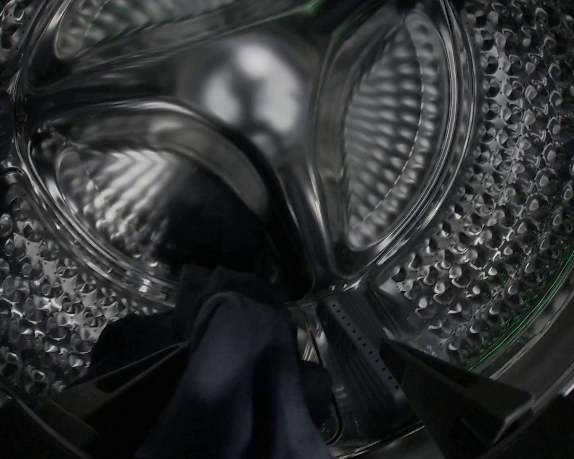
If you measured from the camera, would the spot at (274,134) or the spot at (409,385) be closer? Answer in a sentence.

Looking at the spot at (274,134) and the spot at (409,385), what sits nearer the lens is the spot at (409,385).

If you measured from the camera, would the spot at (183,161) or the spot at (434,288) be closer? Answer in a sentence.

Looking at the spot at (183,161) and the spot at (434,288), what sits nearer the lens is the spot at (183,161).

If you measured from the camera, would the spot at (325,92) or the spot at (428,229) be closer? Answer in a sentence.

Looking at the spot at (325,92) and the spot at (428,229), what sits nearer the lens is the spot at (325,92).

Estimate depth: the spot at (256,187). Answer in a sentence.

The distance between the lens and the spot at (256,187) is 17.1 centimeters.

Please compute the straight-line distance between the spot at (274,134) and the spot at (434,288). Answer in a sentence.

The distance of the spot at (274,134) from the spot at (434,288) is about 22.8 centimeters.

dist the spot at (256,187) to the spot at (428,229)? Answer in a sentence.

The actual distance between the spot at (256,187) and the spot at (428,229) is close to 22.1 centimeters.

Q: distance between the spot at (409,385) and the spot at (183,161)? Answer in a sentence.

The spot at (409,385) and the spot at (183,161) sit about 21.2 centimeters from each other.

